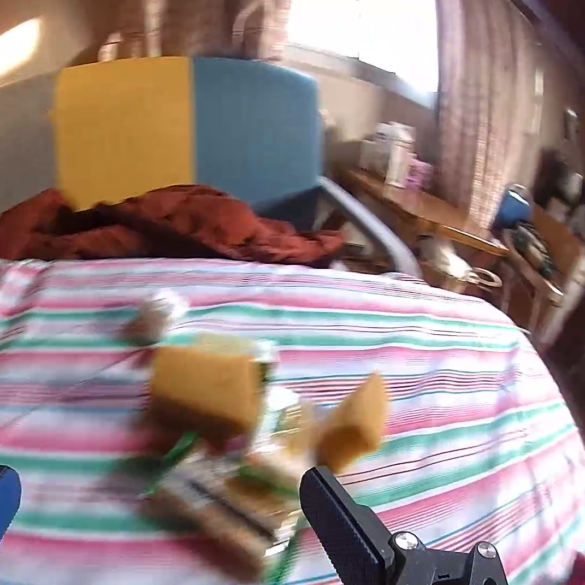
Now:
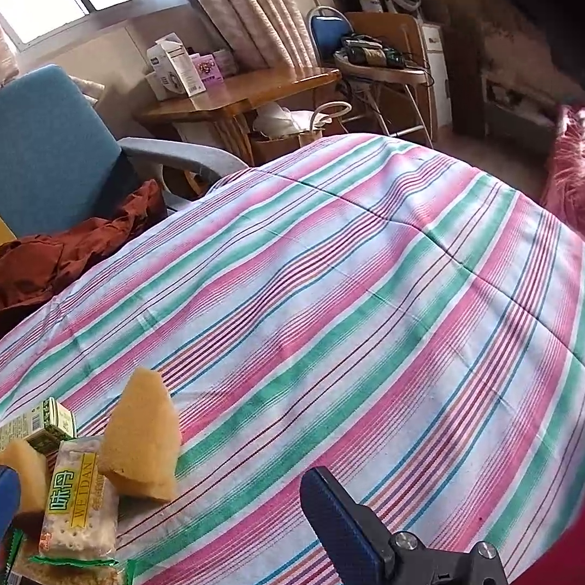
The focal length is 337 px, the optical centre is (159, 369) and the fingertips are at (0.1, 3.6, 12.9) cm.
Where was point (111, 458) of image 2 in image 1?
[360, 422]
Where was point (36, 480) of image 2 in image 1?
[248, 399]
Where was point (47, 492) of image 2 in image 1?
[254, 414]
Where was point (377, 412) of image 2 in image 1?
[464, 490]
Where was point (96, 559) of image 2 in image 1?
[292, 490]
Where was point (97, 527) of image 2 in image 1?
[300, 465]
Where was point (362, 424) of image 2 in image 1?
[456, 492]
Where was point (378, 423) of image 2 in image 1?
[463, 496]
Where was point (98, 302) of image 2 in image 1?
[305, 297]
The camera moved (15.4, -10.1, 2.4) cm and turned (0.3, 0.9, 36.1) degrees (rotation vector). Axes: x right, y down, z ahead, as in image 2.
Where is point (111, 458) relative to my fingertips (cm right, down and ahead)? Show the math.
In image 1: (360, 422)
Lens distortion: too large to triangulate
Estimated depth: about 17.6 cm
Right of the camera: about -2.6 cm
Down from the camera: about 4.8 cm
From the fingertips = (right, down, depth) - fingertips = (-2.6, 4.8, 17.6) - (0.1, 3.6, 12.9) = (-2.7, 1.2, 4.7) cm
Between the fingers? no
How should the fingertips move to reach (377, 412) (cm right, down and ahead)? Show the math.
In image 1: (464, 490)
Lens distortion: too large to triangulate
Estimated depth: about 17.8 cm
Right of the camera: about 13.7 cm
Down from the camera: about 2.7 cm
From the fingertips = (right, down, depth) - fingertips = (13.7, 2.7, 17.8) - (0.1, 3.6, 12.9) = (13.6, -0.9, 4.9) cm
Between the fingers? no
